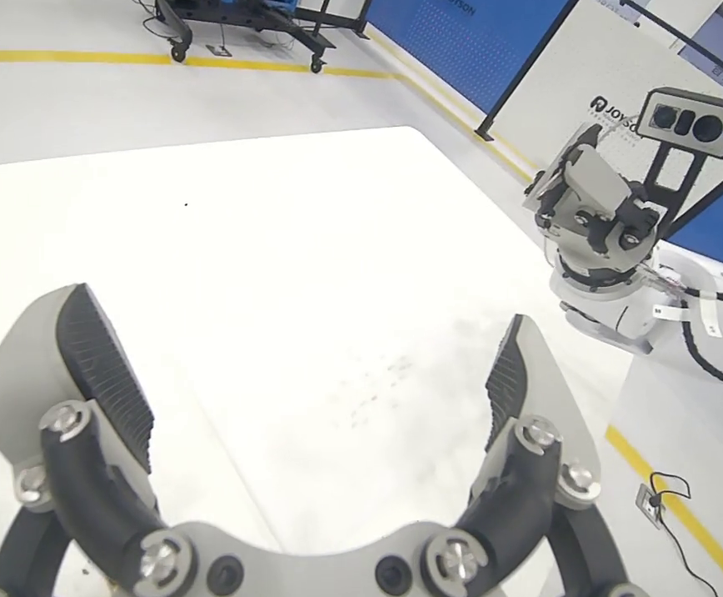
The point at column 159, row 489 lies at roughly 25.1 cm from the camera.
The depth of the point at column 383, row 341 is 43.2 cm.
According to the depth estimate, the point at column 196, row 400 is 29.8 cm from the camera.
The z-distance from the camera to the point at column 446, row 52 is 302.9 cm.
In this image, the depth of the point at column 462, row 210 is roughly 70.3 cm.
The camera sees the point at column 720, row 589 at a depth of 149.1 cm.
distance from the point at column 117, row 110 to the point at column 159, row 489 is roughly 172.3 cm
